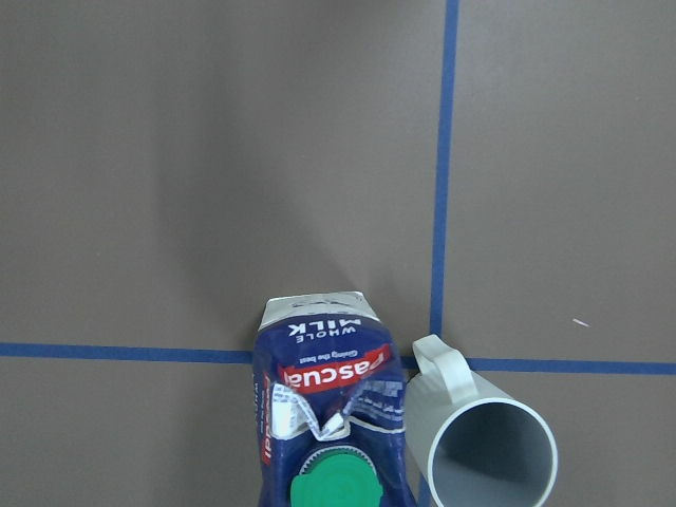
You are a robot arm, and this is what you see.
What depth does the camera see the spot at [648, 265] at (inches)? Looks like 16.4 in.
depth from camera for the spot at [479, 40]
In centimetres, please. Depth: 39.6 cm.
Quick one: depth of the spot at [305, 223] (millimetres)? Estimated at 387 mm.
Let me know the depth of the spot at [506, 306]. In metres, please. Somewhere near 0.406 m.
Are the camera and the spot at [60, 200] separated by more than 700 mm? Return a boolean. False
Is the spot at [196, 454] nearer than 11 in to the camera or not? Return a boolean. False
